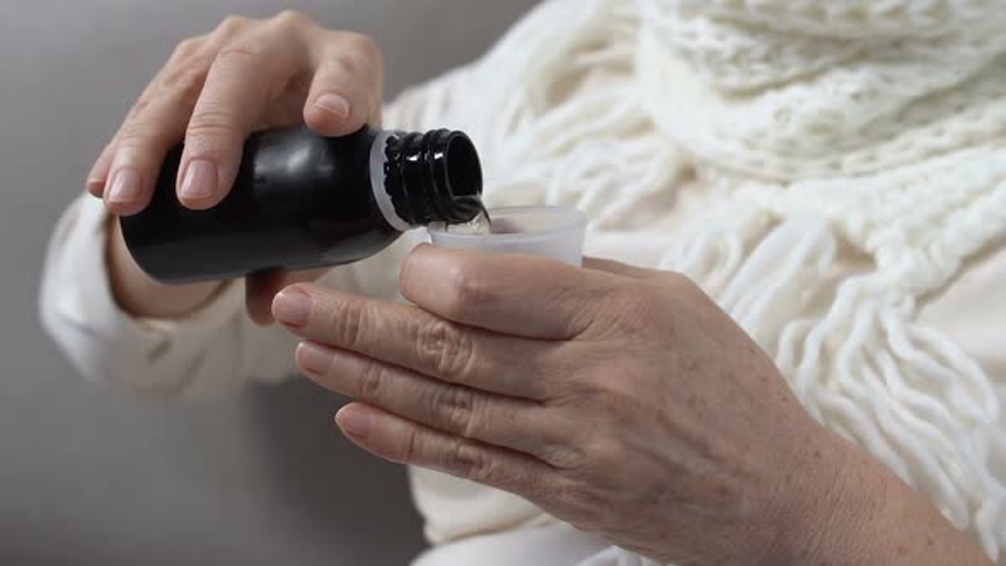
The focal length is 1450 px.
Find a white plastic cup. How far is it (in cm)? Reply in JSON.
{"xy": [524, 234], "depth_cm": 36.3}
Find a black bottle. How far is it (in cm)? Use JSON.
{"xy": [309, 202], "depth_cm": 36.9}
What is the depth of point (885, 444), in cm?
41.2
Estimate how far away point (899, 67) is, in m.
0.44
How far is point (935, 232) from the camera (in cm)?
43.0
